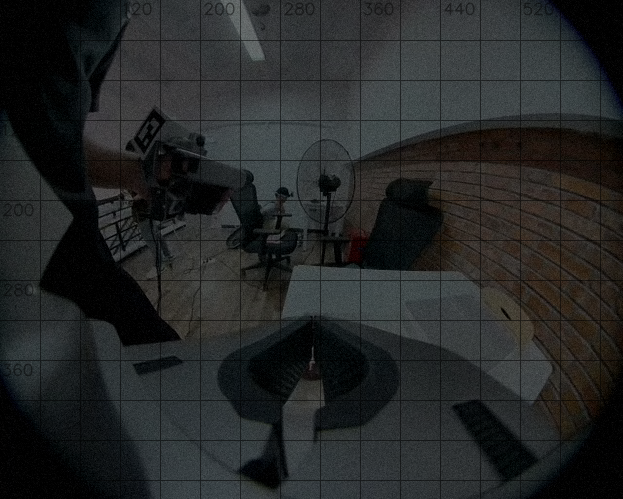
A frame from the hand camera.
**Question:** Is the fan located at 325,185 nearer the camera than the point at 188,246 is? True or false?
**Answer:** True

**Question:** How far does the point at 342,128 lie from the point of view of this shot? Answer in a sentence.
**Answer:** Its depth is about 2.27 m.

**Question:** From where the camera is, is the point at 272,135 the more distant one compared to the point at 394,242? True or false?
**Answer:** True

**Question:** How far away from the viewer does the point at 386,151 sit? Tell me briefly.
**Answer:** Estimated at 1.23 m.

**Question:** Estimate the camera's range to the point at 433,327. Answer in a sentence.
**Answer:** The point at 433,327 sits about 0.20 m away.

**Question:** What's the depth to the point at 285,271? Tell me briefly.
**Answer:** Somewhere near 1.80 m.

